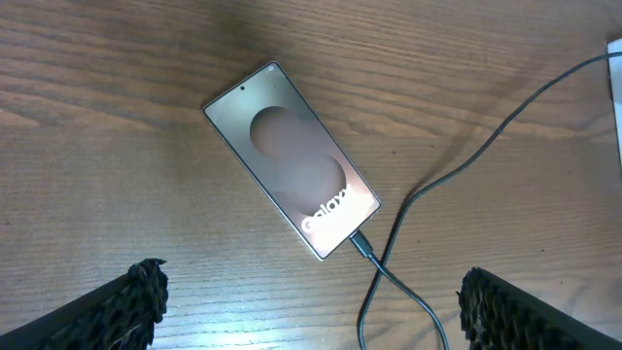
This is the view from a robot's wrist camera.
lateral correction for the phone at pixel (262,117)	left
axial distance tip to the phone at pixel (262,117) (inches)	7.4
